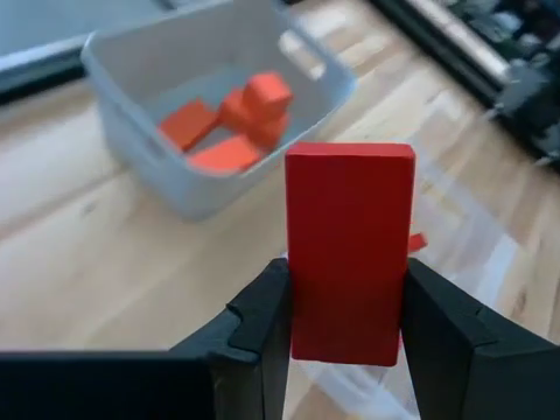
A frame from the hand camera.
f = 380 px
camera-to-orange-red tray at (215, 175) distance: 25.0 centimetres
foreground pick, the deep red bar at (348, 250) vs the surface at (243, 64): the deep red bar at (348, 250)
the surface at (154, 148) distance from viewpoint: 26.6 centimetres
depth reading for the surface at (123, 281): 27.7 centimetres
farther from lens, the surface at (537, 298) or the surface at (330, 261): the surface at (537, 298)
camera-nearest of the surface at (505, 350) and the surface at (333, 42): the surface at (505, 350)
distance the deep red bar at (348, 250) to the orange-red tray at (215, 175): 17.0 centimetres
